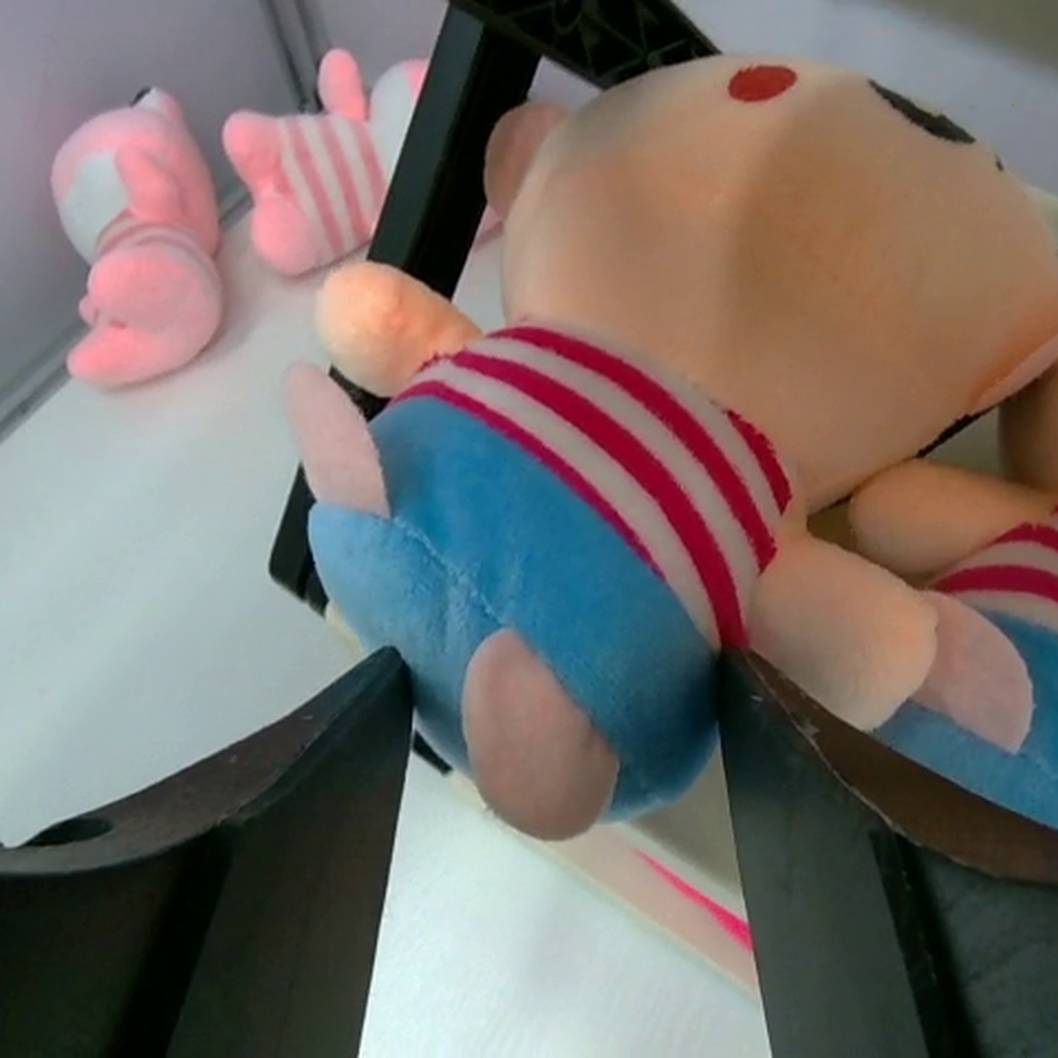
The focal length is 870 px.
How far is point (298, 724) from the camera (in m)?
0.10
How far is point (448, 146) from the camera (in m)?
0.19
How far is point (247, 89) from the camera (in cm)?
63.2
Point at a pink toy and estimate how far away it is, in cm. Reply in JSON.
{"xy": [131, 177], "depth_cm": 49.1}
